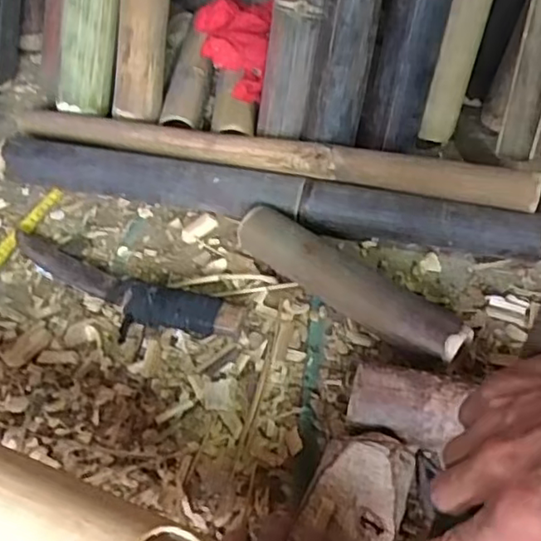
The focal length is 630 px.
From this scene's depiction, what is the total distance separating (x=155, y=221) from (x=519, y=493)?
0.540 m

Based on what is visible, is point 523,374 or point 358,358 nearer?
point 523,374

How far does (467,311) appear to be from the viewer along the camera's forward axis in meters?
0.653

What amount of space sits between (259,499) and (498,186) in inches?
15.57

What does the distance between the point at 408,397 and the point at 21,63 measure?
77.1 centimetres

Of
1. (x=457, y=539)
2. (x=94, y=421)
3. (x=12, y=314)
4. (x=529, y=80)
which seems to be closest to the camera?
(x=457, y=539)

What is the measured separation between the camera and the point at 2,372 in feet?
2.025

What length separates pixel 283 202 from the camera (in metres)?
0.705

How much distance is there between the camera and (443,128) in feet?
2.640

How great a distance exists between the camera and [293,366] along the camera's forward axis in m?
0.621

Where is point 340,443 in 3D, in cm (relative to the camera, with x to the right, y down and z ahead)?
(5.7, 14.1, 51.7)

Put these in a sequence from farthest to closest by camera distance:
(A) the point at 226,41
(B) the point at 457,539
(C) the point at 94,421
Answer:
(A) the point at 226,41
(C) the point at 94,421
(B) the point at 457,539

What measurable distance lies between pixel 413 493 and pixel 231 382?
19.0 cm

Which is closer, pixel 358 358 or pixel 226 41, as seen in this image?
pixel 358 358

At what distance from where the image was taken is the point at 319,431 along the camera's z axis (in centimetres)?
57.0

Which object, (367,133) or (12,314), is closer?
(12,314)

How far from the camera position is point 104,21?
30.39 inches

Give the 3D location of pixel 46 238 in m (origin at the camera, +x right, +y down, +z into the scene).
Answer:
(-0.259, -0.037, 0.733)

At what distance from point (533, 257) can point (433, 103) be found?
0.776 ft

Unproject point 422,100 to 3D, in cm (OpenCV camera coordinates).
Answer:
(18.9, -21.0, 76.5)

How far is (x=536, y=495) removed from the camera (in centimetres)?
29.4

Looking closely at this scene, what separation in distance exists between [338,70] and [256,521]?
47.2 centimetres

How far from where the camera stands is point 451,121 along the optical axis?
2.638 ft
